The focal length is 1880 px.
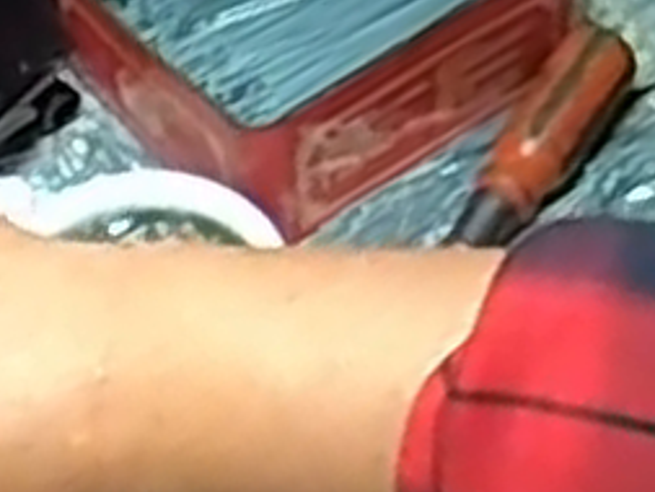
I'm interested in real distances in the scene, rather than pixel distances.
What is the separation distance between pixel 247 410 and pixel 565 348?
6.0 cm

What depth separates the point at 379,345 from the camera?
337 millimetres

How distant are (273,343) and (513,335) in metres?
0.05

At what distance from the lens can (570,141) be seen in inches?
19.47

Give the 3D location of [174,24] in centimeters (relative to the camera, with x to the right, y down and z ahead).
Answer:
(-4.1, -5.9, 49.7)

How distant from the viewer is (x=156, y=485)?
349 mm

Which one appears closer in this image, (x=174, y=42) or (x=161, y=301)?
(x=161, y=301)

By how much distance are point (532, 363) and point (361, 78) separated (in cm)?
17.5

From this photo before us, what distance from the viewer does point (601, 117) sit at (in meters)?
0.51

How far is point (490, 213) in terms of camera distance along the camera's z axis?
48.3cm

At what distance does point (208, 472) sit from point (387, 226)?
0.540 ft

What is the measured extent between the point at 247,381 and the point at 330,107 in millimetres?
150

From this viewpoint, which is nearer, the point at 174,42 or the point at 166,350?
the point at 166,350

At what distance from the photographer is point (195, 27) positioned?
0.50 metres

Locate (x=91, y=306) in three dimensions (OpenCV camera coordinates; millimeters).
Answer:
(-45, 12, 363)

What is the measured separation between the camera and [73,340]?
1.179ft

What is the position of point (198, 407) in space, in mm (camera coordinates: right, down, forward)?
(-24, 29, 345)

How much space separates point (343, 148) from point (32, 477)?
16.5cm

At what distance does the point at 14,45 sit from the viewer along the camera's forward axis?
0.49 metres

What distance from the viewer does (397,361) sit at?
0.34m
